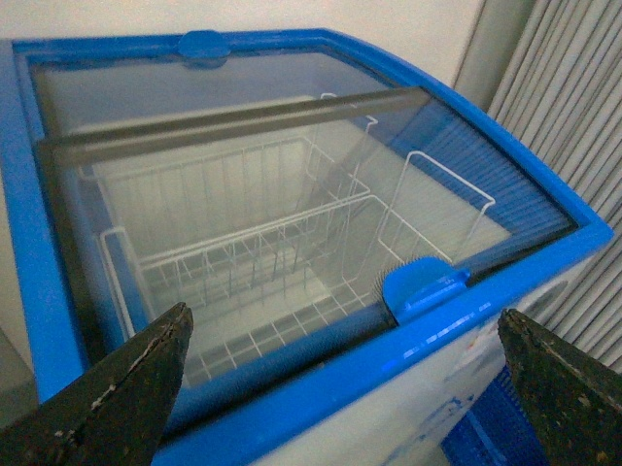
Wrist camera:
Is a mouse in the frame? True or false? false
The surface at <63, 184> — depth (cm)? 31.9 cm
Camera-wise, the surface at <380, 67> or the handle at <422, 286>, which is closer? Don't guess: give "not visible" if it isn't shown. the handle at <422, 286>
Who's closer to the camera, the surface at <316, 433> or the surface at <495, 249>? the surface at <316, 433>
